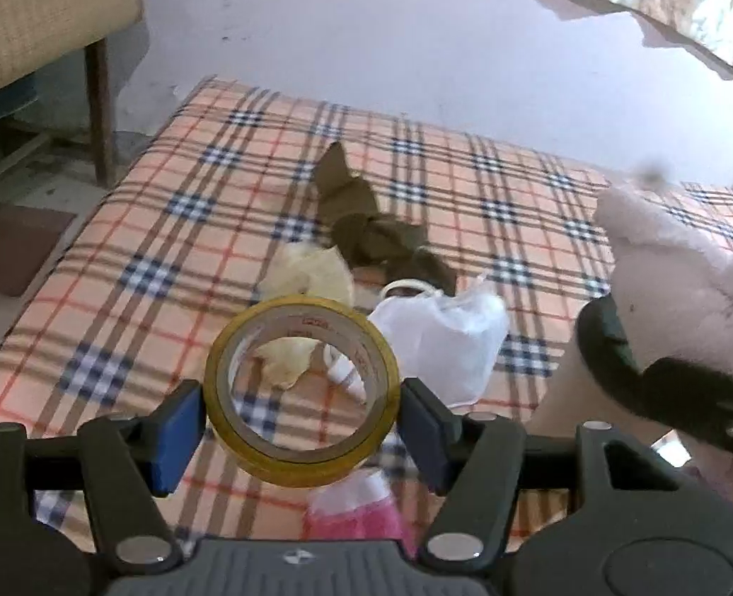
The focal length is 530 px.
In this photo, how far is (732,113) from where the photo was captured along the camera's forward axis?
99.4 centimetres

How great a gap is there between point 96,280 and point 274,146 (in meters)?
0.27

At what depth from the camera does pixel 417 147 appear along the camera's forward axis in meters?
0.61

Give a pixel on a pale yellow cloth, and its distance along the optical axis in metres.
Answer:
[315, 270], 0.350 metres

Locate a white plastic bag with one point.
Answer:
[445,333]

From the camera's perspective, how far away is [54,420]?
27.0 centimetres

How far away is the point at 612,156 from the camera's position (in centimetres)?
111.6

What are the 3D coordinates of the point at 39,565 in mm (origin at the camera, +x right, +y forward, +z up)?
(-39, 50, -34)

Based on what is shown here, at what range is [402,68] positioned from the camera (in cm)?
104.0

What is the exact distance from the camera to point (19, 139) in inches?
43.34

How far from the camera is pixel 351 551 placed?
6.2 centimetres

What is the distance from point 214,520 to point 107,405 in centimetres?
9.8

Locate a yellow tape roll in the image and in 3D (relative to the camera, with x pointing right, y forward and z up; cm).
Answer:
[301, 394], at (-4.1, 33.7, -6.2)

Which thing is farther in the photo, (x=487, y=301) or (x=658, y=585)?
(x=487, y=301)

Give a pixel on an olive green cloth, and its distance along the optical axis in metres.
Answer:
(366, 227), 0.409 metres

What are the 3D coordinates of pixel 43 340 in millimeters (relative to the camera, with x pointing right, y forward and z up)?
(-213, 305, -31)

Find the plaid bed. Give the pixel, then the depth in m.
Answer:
(134,241), 0.397 m

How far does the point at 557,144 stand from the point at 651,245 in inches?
41.63

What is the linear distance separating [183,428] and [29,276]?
0.99 meters

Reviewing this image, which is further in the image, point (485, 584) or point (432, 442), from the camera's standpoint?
point (432, 442)

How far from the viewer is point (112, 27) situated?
2.572 feet

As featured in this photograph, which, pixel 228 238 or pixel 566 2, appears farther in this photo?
pixel 566 2
